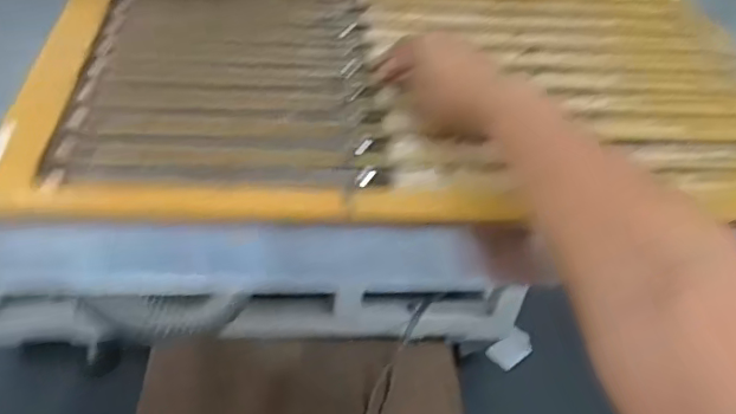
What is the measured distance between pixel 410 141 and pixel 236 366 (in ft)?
2.767

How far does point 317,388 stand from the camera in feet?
3.979

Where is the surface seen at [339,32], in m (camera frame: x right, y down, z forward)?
(-0.031, -0.179, 0.712)

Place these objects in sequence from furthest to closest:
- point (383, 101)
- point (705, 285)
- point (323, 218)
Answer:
point (383, 101), point (323, 218), point (705, 285)

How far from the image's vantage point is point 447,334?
1.410 meters

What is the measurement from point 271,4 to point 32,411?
1.007 metres

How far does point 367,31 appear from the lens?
0.704 metres

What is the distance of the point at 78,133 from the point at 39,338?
36.56 inches

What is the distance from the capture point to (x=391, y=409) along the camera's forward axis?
3.862 feet

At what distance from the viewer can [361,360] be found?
49.47 inches

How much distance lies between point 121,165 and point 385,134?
0.211m

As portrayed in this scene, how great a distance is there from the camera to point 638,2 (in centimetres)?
81.2

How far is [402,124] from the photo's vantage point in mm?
575

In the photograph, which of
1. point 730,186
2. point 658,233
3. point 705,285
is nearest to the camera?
point 705,285

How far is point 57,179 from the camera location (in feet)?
1.564

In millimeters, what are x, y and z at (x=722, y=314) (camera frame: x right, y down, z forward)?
(148, 45, 281)

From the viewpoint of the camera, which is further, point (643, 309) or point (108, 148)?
point (108, 148)

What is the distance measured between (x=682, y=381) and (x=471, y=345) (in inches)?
45.93

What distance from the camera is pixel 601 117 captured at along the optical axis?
0.648 meters

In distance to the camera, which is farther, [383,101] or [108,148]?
[383,101]

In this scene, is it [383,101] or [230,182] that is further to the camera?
[383,101]

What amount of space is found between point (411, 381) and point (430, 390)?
0.128 feet

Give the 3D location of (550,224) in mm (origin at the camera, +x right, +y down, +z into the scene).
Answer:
(106, 11, 394)
